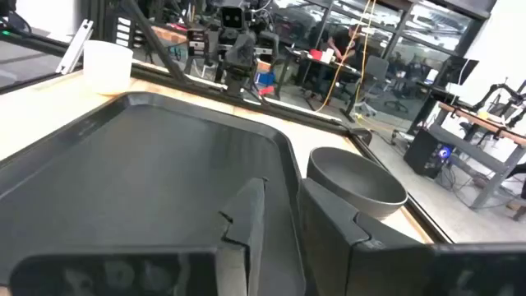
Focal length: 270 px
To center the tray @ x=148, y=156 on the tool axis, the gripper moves 179 millimetres left and 96 millimetres down.
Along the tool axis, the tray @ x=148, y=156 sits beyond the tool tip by 273 millimetres.
